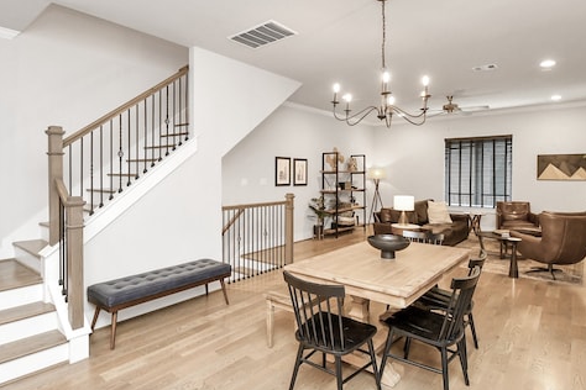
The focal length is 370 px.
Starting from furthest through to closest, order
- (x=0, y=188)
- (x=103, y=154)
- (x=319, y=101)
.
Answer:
(x=319, y=101) > (x=103, y=154) > (x=0, y=188)

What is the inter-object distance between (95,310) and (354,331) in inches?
95.5

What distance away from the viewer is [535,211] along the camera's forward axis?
8.69 meters

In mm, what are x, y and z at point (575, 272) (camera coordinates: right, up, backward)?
(4302, -1170, -5902)

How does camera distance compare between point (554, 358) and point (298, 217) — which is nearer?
point (554, 358)

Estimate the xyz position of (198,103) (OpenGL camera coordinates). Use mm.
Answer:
(-1181, 1147, -4467)

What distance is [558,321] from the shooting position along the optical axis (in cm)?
394

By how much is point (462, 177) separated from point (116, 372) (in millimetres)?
9171

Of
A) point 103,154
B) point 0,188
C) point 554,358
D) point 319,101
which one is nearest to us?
point 554,358

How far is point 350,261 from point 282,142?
5092 millimetres

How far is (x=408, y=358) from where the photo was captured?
308 cm

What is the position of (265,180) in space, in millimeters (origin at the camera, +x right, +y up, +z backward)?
(-588, 302, -7528)

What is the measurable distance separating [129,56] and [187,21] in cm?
173

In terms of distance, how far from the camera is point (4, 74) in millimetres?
3842

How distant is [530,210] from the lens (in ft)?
28.6

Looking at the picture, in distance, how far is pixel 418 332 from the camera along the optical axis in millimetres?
2534

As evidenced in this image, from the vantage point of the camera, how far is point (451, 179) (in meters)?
9.90

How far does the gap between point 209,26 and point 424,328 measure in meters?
3.44

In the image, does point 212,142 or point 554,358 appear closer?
point 554,358

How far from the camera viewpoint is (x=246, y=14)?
3496 mm

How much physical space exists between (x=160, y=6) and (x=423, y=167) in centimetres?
849

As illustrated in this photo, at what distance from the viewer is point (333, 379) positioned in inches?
109

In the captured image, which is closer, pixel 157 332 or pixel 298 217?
pixel 157 332
